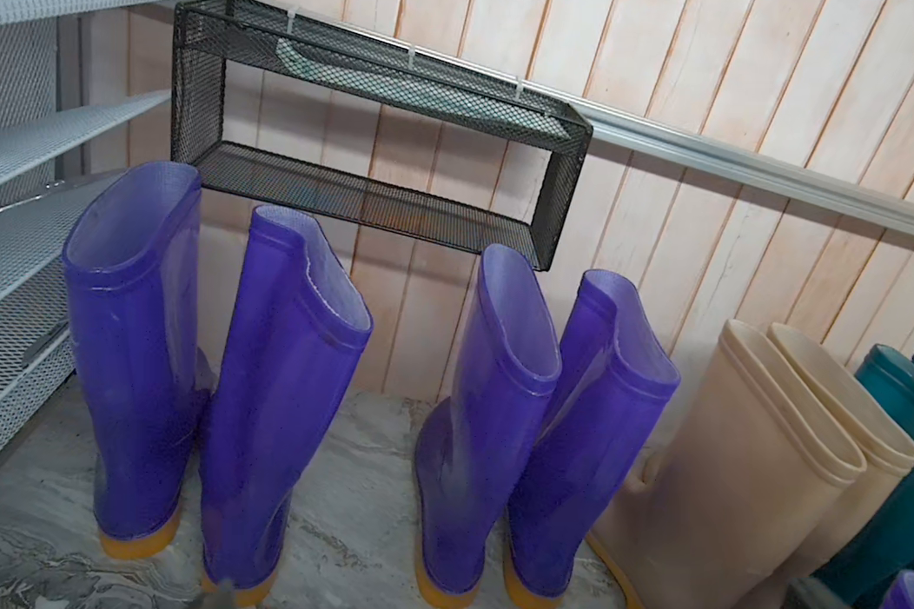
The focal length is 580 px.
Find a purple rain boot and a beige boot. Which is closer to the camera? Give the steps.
Purple rain boot: at (619, 379), depth ≈ 40.5 cm
Beige boot: at (711, 516), depth ≈ 46.6 cm
Comparison: 40.5 < 46.6
Closer: purple rain boot
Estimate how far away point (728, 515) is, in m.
0.451
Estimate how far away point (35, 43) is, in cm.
49.0
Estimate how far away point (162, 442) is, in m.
0.434
